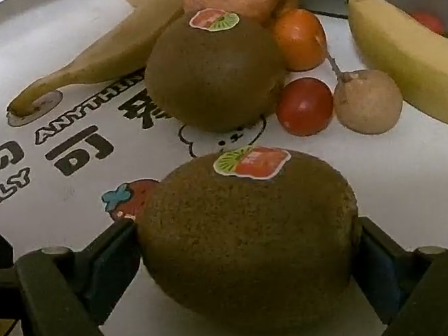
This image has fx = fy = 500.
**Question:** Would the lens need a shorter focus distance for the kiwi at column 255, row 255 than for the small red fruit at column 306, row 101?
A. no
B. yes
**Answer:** B. yes

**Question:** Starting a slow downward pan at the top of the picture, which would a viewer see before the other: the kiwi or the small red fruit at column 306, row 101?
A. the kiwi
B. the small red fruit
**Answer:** B. the small red fruit

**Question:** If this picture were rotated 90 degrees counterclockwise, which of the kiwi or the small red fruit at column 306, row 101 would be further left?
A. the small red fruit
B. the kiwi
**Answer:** A. the small red fruit

